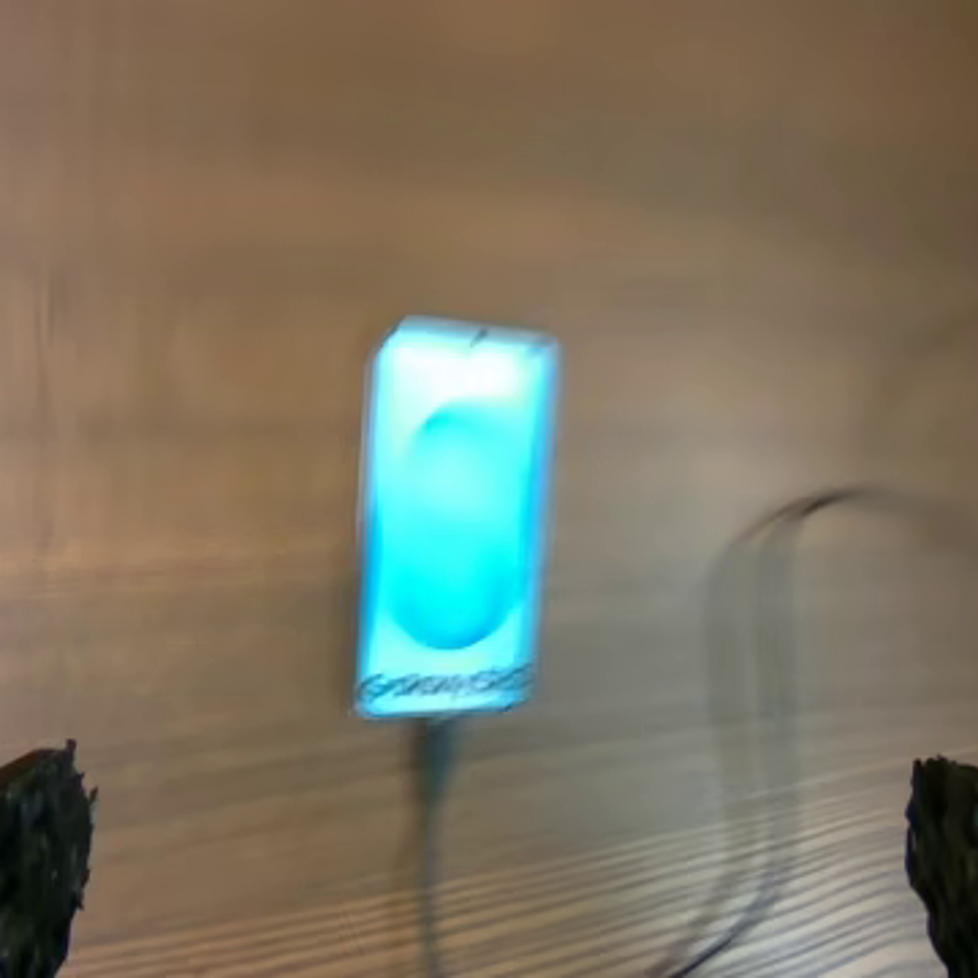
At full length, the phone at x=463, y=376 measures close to 0.151 m.
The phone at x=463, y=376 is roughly 0.074 m across.
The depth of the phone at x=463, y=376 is 0.335 m.
